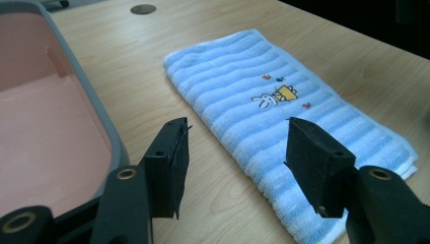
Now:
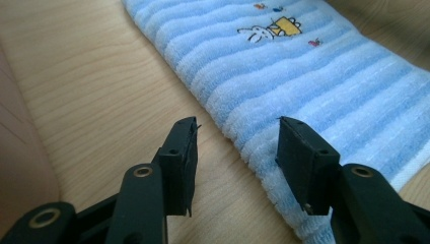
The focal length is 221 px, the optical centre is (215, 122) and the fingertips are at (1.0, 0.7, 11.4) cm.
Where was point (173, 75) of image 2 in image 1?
[207, 131]
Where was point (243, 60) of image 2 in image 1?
[257, 122]
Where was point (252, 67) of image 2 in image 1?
[262, 127]
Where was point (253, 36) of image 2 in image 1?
[262, 102]
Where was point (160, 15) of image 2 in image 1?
[197, 88]
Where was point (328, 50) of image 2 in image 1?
[316, 112]
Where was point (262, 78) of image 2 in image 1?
[269, 135]
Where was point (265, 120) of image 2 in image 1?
[272, 164]
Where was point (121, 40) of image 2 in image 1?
[168, 103]
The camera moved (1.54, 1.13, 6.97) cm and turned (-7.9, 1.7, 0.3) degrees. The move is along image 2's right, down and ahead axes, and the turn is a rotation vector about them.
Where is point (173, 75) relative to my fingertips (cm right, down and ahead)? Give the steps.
In image 1: (207, 131)
Lens distortion: small
Without the rotation = (207, 131) rotated by (7.9, -1.7, -0.3) degrees = (200, 101)
Shift in x = 200 - 173 = 27 px
Pixels from centre = 200 - 215 = -15 px
Depth = (focal length * move right - pixels from centre * move ahead) / shift = (221 * 1.54 - (-15) * 6.97) / 27 = (340.34 - (-104.55)) / 27 = 444.89 / 27 = 16.5 cm
Right of the camera = (x - centre x) * depth / focal length = (173 - 215) * 16.5 / 221 = -3.1 cm
Down from the camera = (y - centre y) * depth / focal length = (75 - 122) * 16.5 / 221 = -3.5 cm
From the fingertips = (right, down, depth) - fingertips = (-3.1, -3.5, 16.5) - (1.0, 0.7, 11.4) = (-4.1, -4.2, 5.1) cm
Between the fingers? no
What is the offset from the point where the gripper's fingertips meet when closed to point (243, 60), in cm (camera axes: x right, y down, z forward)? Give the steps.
In image 1: (257, 122)
Lens distortion: small
Without the rotation = (257, 122) rotated by (7.9, -1.7, -0.3) degrees = (251, 91)
Shift in y = 91 - 60 = 31 px
Pixels from centre = 91 - 122 = -31 px
Depth = (focal length * move down - pixels from centre * move ahead) / shift = (221 * 1.13 - (-31) * 6.97) / 31 = (249.73 - (-216.07)) / 31 = 465.8 / 31 = 15.0 cm
Right of the camera = (x - centre x) * depth / focal length = (243 - 215) * 15.0 / 221 = 1.9 cm
Down from the camera = (y - centre y) * depth / focal length = (60 - 122) * 15.0 / 221 = -4.2 cm
From the fingertips = (right, down, depth) - fingertips = (1.9, -4.2, 15.0) - (1.0, 0.7, 11.4) = (0.9, -4.9, 3.6) cm
Between the fingers? no
